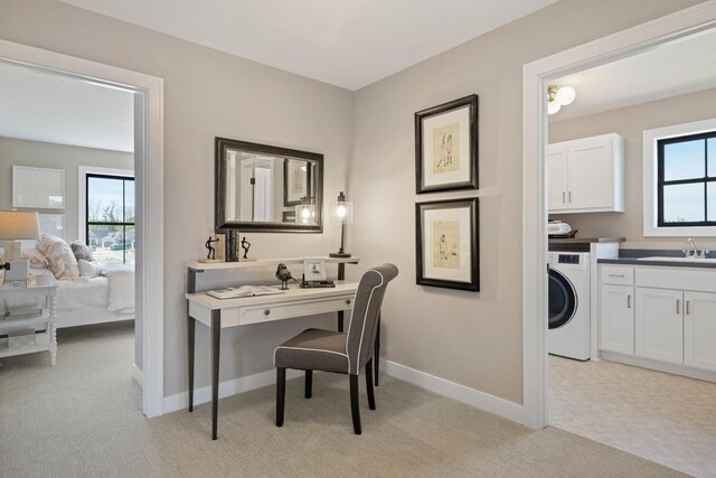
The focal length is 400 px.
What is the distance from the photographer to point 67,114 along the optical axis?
4.39 m

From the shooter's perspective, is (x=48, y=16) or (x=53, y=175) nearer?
(x=48, y=16)

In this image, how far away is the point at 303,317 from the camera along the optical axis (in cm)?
331

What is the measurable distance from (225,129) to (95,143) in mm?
4191

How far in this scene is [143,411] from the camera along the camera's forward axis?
2.54 meters

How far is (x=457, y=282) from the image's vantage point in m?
2.75

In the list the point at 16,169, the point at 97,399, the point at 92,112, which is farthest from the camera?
the point at 16,169

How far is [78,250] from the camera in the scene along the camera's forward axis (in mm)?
5055

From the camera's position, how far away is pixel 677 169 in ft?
12.6

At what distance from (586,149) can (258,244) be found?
3384mm

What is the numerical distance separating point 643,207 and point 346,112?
304 cm

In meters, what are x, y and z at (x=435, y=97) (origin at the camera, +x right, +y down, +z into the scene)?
(0.57, -1.03, 2.90)

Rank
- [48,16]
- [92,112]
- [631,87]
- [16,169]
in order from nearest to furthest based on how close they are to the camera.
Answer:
1. [48,16]
2. [631,87]
3. [92,112]
4. [16,169]

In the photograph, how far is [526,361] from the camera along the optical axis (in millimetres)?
2375

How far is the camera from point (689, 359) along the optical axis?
3166 millimetres

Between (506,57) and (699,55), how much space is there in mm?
1614

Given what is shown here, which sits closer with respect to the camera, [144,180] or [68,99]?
[144,180]

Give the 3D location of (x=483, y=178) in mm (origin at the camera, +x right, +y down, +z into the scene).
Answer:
(826, -396, 2609)

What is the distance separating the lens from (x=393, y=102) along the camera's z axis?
3.23 metres

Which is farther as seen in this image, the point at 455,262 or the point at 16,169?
the point at 16,169

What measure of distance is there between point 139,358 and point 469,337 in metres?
2.50

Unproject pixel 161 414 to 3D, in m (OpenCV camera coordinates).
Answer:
(-1.25, 1.12, 2.53)

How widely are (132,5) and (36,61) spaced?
23.2 inches
